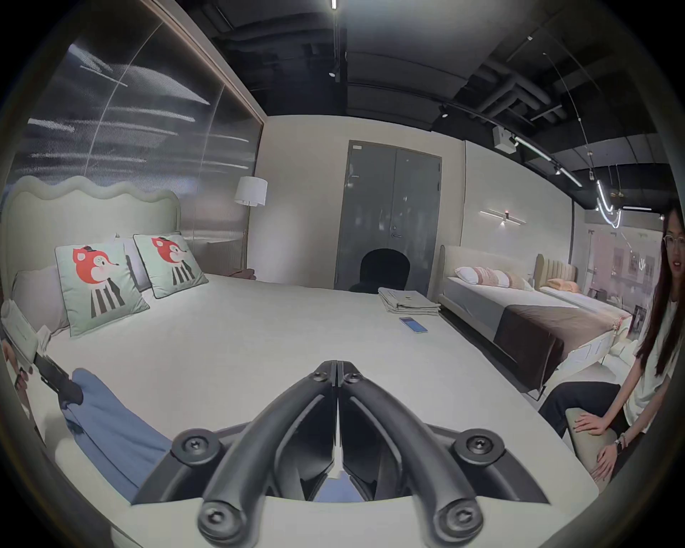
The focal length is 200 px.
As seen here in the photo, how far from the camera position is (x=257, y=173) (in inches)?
104.25

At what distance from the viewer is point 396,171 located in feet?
8.67

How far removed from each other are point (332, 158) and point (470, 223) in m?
2.34

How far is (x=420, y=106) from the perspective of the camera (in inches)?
76.33

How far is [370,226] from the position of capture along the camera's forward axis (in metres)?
2.80

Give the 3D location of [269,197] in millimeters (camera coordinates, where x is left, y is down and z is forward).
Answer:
(1065, -1144, 2715)

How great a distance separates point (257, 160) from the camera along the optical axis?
8.574ft

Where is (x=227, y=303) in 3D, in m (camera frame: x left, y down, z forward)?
(0.544, 0.135, 0.855)

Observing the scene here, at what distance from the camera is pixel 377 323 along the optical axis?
859mm

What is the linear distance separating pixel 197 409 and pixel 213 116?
8.122ft

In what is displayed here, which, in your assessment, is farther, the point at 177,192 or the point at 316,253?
the point at 316,253

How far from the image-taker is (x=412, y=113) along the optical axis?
7.164 feet

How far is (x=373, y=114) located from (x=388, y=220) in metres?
1.67

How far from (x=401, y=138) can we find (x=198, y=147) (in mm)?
2692

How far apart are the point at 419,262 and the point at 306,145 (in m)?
2.43

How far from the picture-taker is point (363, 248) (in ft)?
9.37

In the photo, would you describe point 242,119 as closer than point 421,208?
Yes

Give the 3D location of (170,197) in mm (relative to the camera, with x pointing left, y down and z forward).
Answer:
(1368, -616, 1155)

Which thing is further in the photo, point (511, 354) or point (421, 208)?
point (421, 208)

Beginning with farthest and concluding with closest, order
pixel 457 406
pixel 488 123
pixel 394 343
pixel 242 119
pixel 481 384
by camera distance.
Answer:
pixel 488 123 > pixel 242 119 > pixel 394 343 > pixel 481 384 > pixel 457 406

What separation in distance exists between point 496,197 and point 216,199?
411.5cm

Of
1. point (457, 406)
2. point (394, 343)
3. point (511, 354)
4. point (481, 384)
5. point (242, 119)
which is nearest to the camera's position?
point (457, 406)

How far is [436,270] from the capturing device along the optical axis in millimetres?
2903
